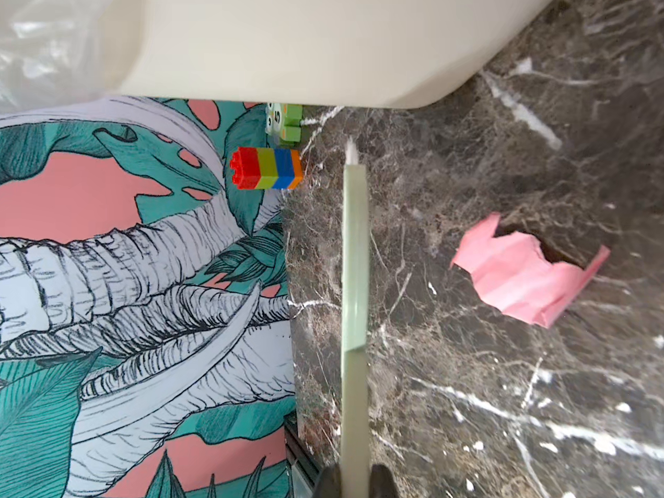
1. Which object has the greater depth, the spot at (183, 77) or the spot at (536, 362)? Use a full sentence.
Between the spot at (183, 77) and the spot at (536, 362), the one lying at greater depth is the spot at (536, 362).
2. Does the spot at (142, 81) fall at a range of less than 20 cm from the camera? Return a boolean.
True
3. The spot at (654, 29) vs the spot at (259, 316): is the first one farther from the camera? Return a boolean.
False
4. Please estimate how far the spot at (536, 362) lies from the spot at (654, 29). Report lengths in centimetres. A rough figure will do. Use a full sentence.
The actual distance between the spot at (536, 362) and the spot at (654, 29) is close to 14 cm.
